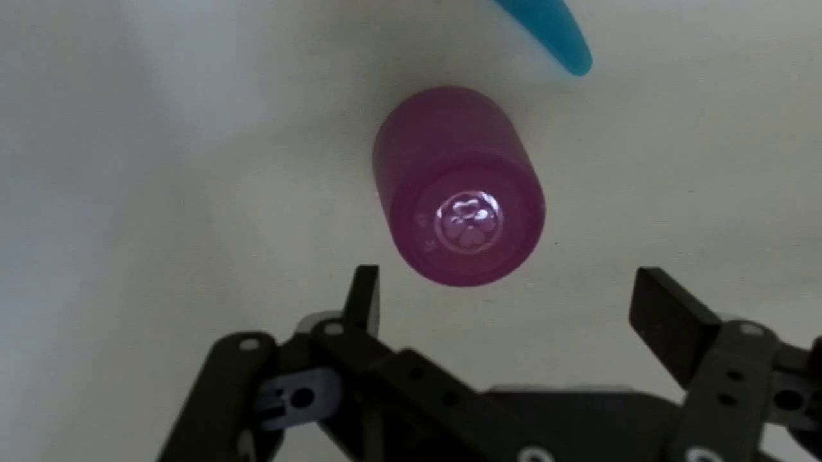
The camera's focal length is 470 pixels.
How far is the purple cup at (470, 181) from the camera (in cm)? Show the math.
Actual size ~ 5.2 cm
Opposite edges: (385, 212), (529, 160)
Size in pixels = sqrt((529 - 385)**2 + (212 - 160)**2) = 153 px
Depth = focal length * actual size / size in pixels = 470 * 5.2 / 153 = 16.0 cm
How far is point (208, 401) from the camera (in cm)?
8.9
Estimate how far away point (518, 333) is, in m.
0.30
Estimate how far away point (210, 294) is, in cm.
27.8
